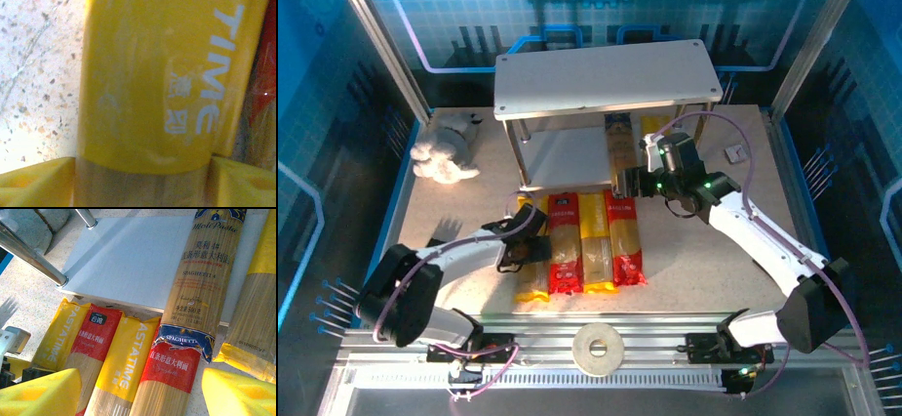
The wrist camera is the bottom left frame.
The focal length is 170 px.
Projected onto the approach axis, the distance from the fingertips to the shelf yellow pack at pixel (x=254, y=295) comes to 13cm.
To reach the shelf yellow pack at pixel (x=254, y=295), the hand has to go right.
